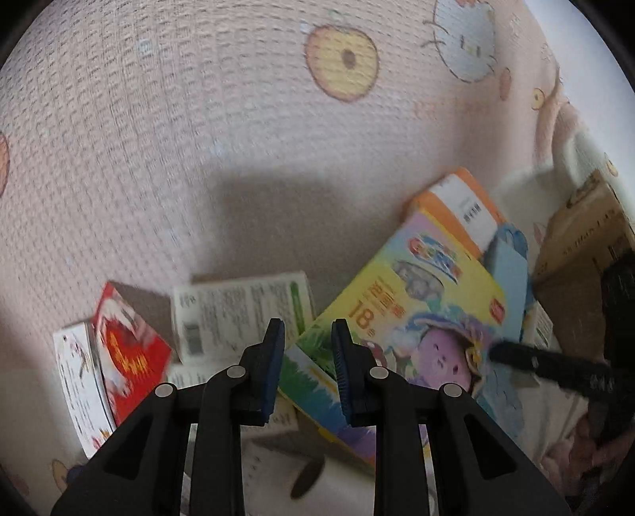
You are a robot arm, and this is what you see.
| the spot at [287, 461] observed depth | 5.2 inches. |
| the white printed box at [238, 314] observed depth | 5.2 inches. |
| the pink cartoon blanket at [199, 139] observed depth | 4.1 inches. |
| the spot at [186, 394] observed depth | 2.5 inches. |
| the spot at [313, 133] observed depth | 5.7 inches. |
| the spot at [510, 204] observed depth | 11.8 inches. |
